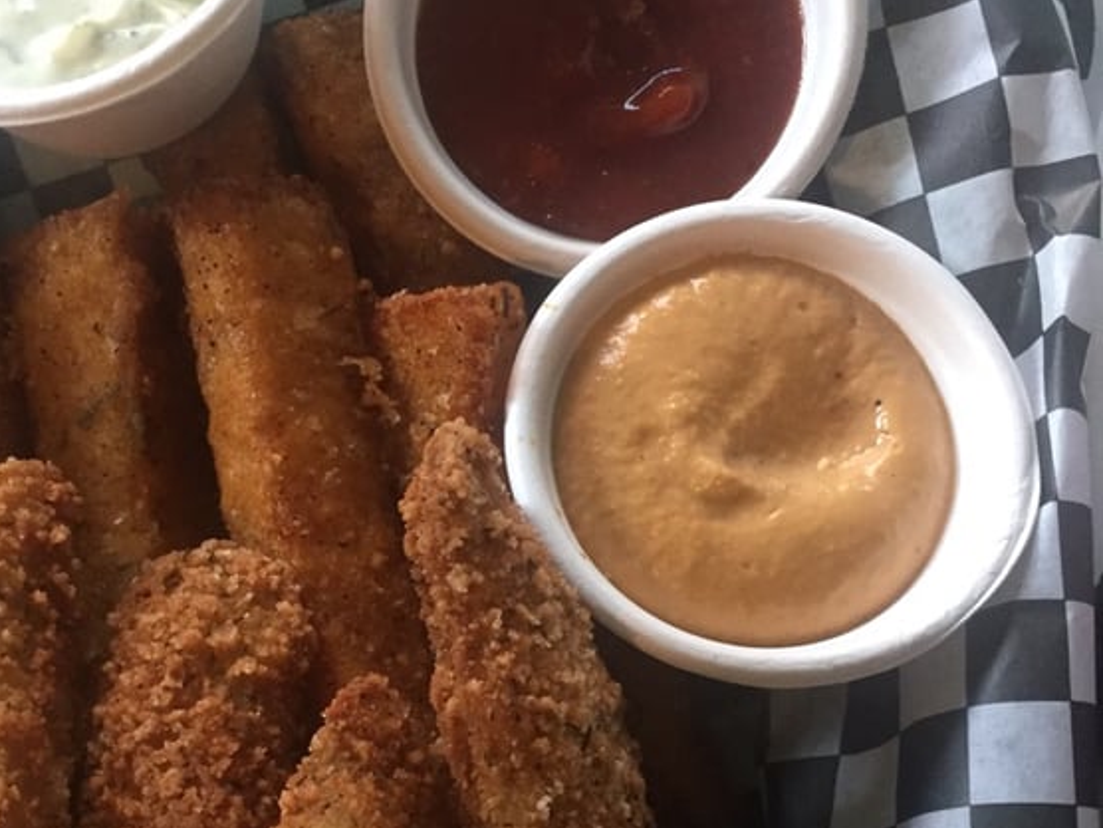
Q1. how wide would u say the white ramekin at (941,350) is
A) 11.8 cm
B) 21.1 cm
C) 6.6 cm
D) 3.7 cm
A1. C

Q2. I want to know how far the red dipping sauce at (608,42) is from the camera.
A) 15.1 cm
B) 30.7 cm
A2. B

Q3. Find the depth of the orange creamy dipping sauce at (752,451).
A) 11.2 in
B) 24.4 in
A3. A

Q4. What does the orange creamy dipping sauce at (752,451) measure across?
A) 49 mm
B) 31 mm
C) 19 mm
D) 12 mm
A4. A

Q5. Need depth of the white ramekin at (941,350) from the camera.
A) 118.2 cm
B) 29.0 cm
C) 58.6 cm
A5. B

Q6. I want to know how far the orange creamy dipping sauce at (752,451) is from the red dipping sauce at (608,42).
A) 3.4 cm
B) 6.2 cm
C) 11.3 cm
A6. B

